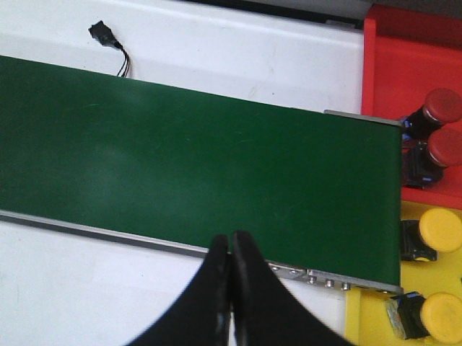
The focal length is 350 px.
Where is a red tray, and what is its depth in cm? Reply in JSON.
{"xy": [413, 48], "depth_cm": 45.7}
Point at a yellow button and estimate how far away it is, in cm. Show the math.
Pixel: (440, 226)
Endpoints: (440, 208), (440, 251)
Size in the image = 251 - 208 = 43 px
Actual size ≈ 3.5 cm
Depth = focal length × actual size / size in the image = 350 × 3.5 / 43 = 28.5 cm
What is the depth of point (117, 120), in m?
0.330
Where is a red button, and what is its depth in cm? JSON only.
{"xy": [443, 102], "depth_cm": 34.3}
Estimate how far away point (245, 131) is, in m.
0.331
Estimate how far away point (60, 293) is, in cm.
34.1
